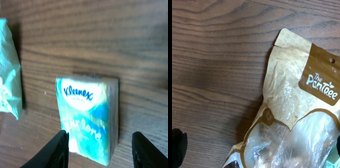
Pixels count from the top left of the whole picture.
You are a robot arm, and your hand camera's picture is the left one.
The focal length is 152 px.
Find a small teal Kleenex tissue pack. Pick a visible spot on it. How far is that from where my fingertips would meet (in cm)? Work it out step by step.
Where the fingertips would meet: at (104, 138), depth ≈ 9.5 cm
Small teal Kleenex tissue pack: at (87, 112), depth ≈ 12.3 cm
Forward = object depth - fingertip depth = 12.3 - 9.5 = 2.8 cm
Right of the fingertips ≈ -1.4 cm
Down from the fingertips ≈ -1.1 cm
Straight-line distance = √(forward² + right² + down²) = √(2.8² + (-1.4)² + (-1.1)²) = 3.3 cm
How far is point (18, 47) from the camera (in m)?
0.181
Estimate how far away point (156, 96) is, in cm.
12.4
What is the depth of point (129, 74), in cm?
12.9
